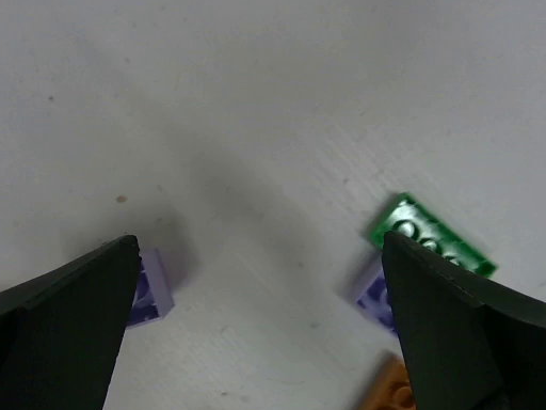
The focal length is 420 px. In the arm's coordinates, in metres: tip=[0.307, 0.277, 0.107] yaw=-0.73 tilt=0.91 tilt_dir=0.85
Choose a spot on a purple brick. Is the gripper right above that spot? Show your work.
Purple brick: at (153, 301)
Spot straight below the gripper: (268, 228)
Offset right in the image ≈ -0.053 m
Offset up in the image ≈ -0.031 m
Image right, in the arm's axes = (cos(yaw), sin(yaw)) = (cos(-0.73), sin(-0.73)) = (0.745, -0.667)
Image up, in the arm's axes = (-sin(yaw), cos(yaw)) = (0.667, 0.745)
Move = offset right × image right + offset up × image up = -0.053 × (0.745, -0.667) + (-0.031) × (0.667, 0.745) = (-0.060, 0.012) m
Goal = tip + move = (0.307, 0.277) + (-0.060, 0.012) = (0.247, 0.289) m
Length of the move = √((-0.060)² + 0.012²) = 0.061 m
Lined up (within 0.02 m)? 0.061 ≥ 0.02, so no
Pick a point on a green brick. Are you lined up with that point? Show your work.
Green brick: at (406, 216)
Spot straight below the gripper: (268, 228)
Offset right in the image ≈ 0.075 m
Offset up in the image ≈ 0.005 m
Image right, in the arm's axes = (cos(yaw), sin(yaw)) = (cos(-0.73), sin(-0.73)) = (0.745, -0.667)
Image up, in the arm's axes = (-sin(yaw), cos(yaw)) = (0.667, 0.745)
Move = offset right × image right + offset up × image up = 0.075 × (0.745, -0.667) + 0.005 × (0.667, 0.745) = (0.059, -0.046) m
Goal = tip + move = (0.307, 0.277) + (0.059, -0.046) = (0.366, 0.231) m
Length of the move = √(0.059² + (-0.046)²) = 0.075 m
Lined up (within 0.02 m)? 0.075 ≥ 0.02, so no
